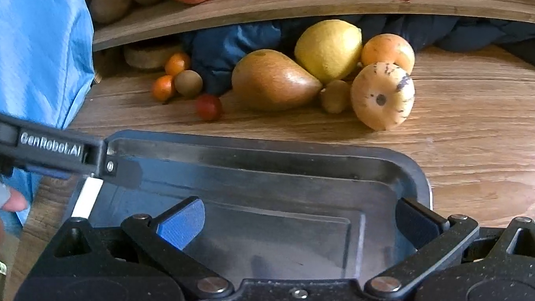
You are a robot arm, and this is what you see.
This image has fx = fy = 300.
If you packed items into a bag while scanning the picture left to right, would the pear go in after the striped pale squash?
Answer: No.
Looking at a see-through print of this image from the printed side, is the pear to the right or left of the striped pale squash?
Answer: Left.
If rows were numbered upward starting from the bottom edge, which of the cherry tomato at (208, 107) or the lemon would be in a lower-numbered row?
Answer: The cherry tomato.
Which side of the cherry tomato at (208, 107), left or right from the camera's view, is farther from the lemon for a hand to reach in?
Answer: Left.
